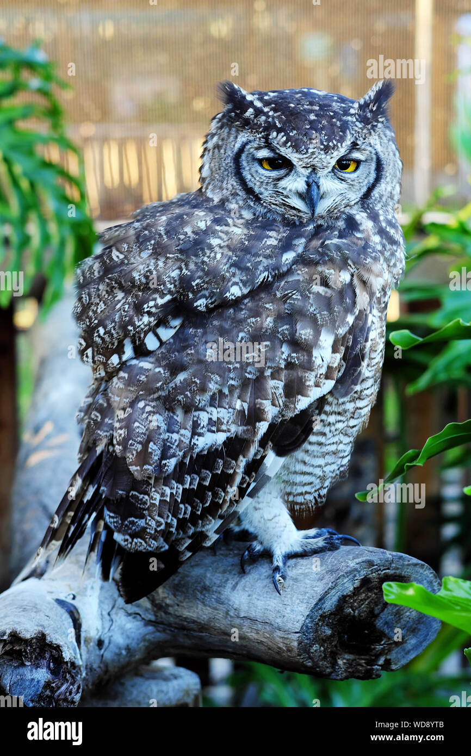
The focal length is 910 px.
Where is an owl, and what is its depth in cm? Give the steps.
Position in the image: (237, 339)
Endpoints: (128, 599), (335, 97)
Size in the image = √((335 − 128)² + (599 − 97)²) = 543 px
Real size ≈ 37.0 cm
Depth = focal length × real size / size in the image = 910 × 37.0 / 543 = 62.0 cm
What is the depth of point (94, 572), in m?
0.669
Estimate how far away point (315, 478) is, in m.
0.673
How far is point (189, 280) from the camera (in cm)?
61.4
